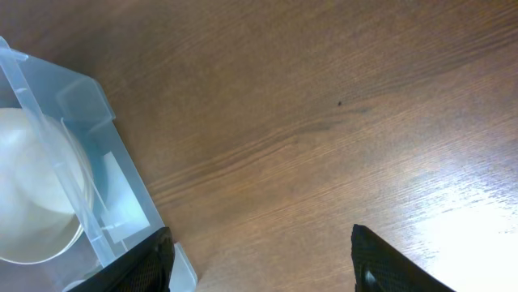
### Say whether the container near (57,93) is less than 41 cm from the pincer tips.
Yes

